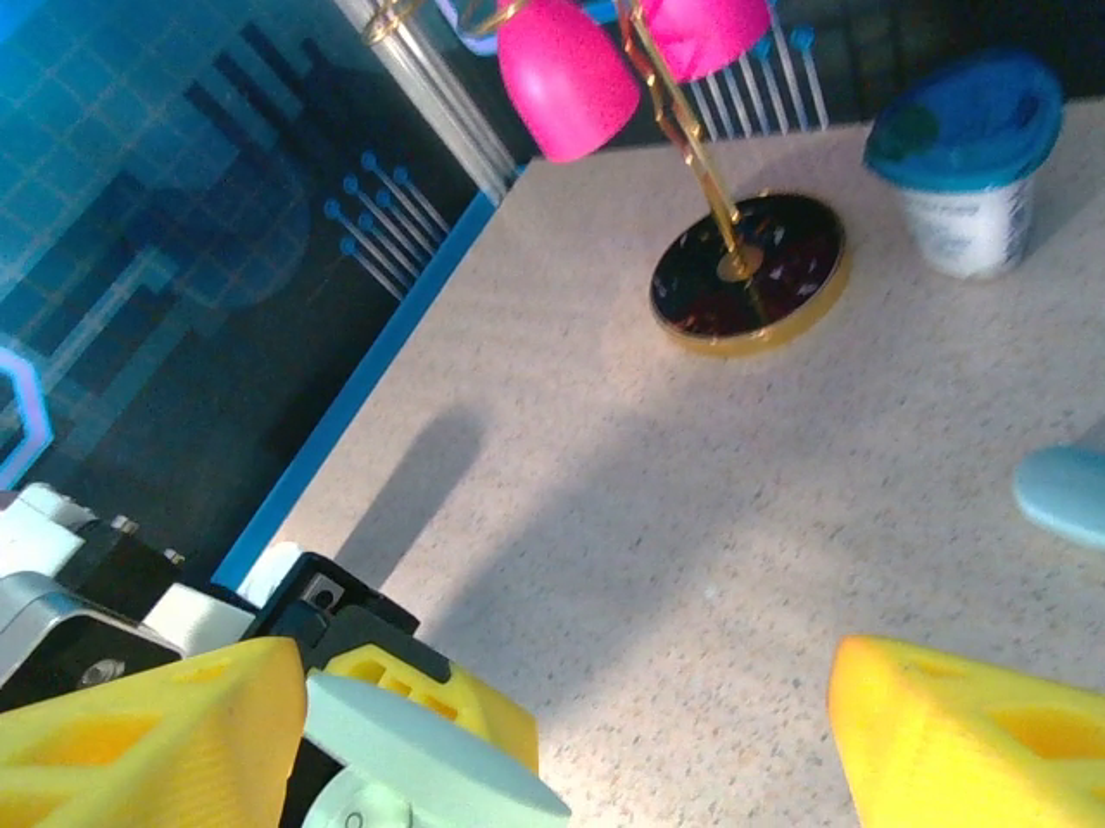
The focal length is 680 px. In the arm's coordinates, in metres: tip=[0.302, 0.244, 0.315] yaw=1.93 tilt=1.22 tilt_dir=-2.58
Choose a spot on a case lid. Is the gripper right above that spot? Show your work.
Case lid: at (432, 768)
Spot straight below the gripper: below the image
Gap right in the image ≈ -0.033 m
Gap up in the image ≈ -0.005 m, after correcting for the viewing angle (in raw pixels, the point is above the landing spot)
Image right, in the arm's axes = (cos(yaw), sin(yaw)) = (cos(1.93), sin(1.93)) = (-0.352, 0.936)
Image up, in the arm's axes = (-sin(yaw), cos(yaw)) = (-0.936, -0.352)
Move = gap right · image right + gap up · image up = -0.033 · (-0.352, 0.936) + (-0.005) · (-0.936, -0.352) = (0.016, -0.029) m
Target = tip + move = (0.302, 0.244) + (0.016, -0.029) = (0.318, 0.215) m
Distance to move = √(0.016² + (-0.029)²) = 0.033 m
Lined up (within 0.02 m)? 0.033 ≥ 0.02, so no
